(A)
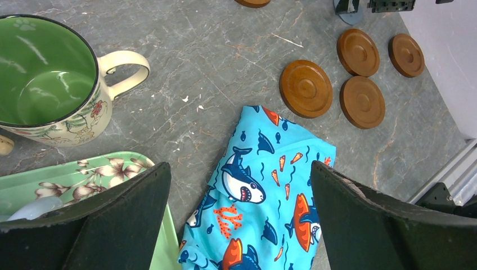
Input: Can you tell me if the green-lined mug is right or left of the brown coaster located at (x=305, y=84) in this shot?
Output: left
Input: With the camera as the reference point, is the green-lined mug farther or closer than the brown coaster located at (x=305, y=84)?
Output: closer
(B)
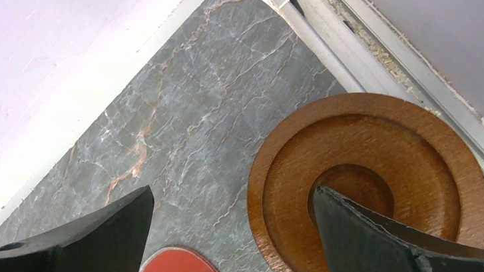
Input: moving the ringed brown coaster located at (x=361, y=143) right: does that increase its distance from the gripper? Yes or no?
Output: yes
